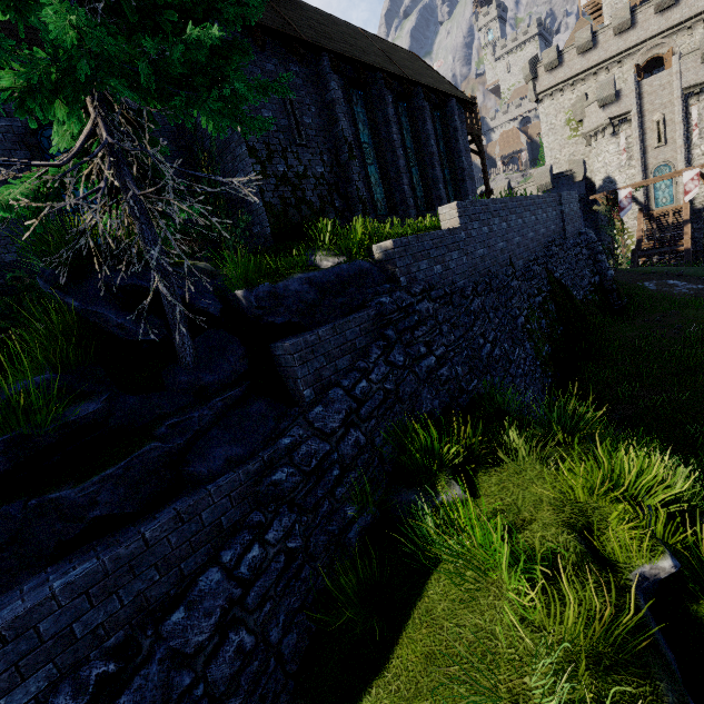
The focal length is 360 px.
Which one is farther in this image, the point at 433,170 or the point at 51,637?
the point at 433,170

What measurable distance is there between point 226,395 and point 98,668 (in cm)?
289

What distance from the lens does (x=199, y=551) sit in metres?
4.08

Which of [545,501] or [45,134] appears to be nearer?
[545,501]

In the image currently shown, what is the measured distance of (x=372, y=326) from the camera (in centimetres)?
638

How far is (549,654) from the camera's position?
2.63 metres

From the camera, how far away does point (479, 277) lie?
965cm

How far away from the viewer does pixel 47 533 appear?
3531 mm

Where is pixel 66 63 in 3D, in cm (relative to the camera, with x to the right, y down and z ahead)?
(-265, -266, 329)

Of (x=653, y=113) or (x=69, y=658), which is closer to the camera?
(x=69, y=658)

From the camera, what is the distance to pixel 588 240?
1785cm

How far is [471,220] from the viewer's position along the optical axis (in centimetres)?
939

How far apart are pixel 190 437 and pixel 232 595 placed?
1.84m

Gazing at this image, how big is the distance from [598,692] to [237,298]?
553 cm

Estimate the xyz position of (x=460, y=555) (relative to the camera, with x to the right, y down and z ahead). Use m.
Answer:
(1.23, 2.29, 4.02)

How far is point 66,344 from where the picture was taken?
496cm

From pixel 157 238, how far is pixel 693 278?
2773cm

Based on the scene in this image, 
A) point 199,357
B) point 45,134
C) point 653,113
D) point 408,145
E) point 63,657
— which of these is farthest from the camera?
point 653,113

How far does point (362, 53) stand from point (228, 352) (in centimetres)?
1406

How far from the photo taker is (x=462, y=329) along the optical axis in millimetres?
8401

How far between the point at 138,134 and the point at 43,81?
7.07 ft

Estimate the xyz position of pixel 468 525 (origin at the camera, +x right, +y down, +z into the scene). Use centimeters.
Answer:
(130, 194, 398)

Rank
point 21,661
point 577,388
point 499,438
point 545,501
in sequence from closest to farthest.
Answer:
1. point 21,661
2. point 545,501
3. point 499,438
4. point 577,388
